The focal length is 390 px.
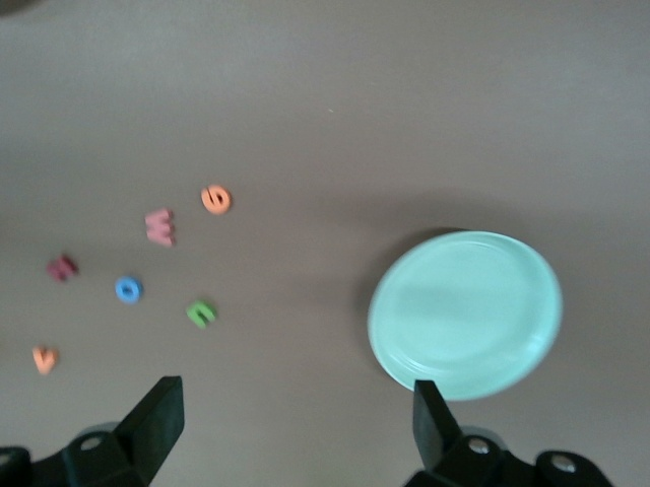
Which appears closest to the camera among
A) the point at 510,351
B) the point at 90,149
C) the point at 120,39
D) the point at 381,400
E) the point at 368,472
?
the point at 120,39

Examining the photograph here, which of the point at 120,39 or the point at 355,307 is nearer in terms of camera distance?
the point at 120,39

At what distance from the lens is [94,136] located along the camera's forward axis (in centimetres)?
37.0

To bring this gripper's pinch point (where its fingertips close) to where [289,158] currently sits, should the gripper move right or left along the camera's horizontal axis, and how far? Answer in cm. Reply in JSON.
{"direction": "left", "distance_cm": 2.5}

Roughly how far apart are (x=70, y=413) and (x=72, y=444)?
0.463 meters

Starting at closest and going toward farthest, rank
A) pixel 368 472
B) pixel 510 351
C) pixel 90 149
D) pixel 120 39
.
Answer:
pixel 120 39 < pixel 90 149 < pixel 510 351 < pixel 368 472

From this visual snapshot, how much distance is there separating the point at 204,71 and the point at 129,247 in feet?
0.630

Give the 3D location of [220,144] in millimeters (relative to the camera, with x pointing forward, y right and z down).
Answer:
(375, -102, -96)

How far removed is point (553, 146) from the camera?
1.243 ft

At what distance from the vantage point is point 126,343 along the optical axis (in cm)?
44.1

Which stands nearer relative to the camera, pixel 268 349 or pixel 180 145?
pixel 180 145

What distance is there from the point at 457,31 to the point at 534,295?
27.7 cm

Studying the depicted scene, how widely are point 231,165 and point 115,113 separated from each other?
0.116 m

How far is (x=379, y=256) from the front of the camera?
41.2cm

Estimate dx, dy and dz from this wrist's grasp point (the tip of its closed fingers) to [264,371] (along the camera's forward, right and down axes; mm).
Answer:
(291, -62, 87)

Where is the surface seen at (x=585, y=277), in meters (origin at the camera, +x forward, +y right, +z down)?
(0.423, 0.280, 0.035)

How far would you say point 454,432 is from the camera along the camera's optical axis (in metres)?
0.114

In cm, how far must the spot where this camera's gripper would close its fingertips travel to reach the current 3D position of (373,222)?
25.7

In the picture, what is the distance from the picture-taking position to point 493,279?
1.371ft

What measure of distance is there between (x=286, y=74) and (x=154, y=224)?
0.196m

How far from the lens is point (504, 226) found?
0.404 meters

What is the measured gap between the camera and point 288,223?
1.311 ft

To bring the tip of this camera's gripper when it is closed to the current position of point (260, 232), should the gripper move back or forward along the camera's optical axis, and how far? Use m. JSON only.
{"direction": "forward", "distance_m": 0.239}

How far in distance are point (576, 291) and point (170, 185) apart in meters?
0.444

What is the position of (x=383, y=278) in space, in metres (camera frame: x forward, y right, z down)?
(0.419, 0.059, 0.036)

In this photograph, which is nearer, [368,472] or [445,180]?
[445,180]

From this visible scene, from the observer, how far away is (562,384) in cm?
46.6
